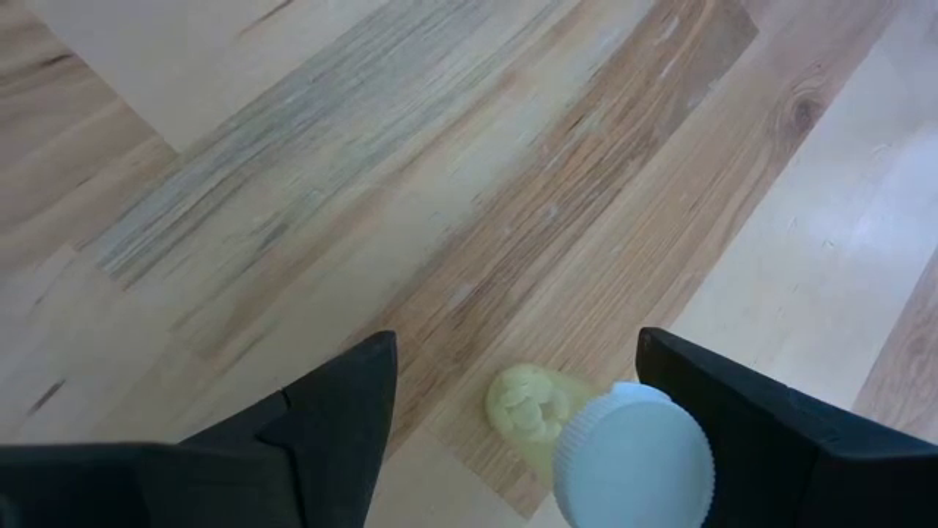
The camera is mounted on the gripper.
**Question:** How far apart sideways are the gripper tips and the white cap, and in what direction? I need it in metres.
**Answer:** 0.013 to the right

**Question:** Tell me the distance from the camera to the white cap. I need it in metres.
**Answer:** 0.067

